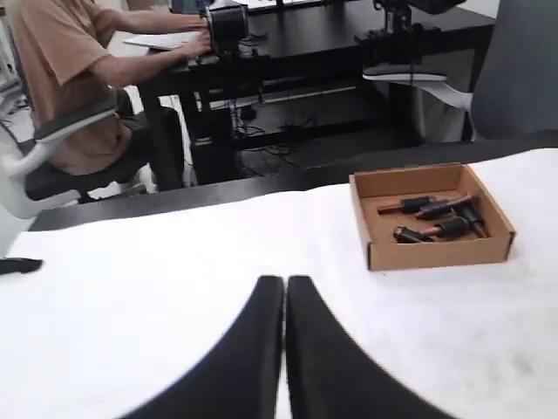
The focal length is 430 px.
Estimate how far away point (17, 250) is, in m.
0.586
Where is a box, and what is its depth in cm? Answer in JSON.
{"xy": [436, 253], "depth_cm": 45.9}
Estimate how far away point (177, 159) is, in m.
1.485
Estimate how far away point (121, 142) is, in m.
1.450
